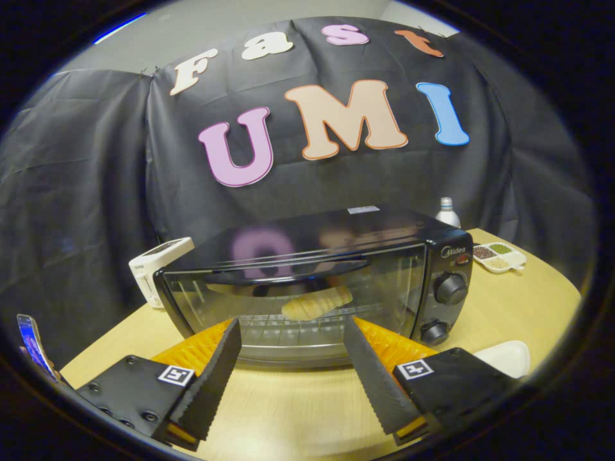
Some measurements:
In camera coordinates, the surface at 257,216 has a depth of 720 mm.
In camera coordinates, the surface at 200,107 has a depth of 618 mm.
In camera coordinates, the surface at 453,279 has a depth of 156 mm.
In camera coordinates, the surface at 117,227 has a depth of 575 mm.
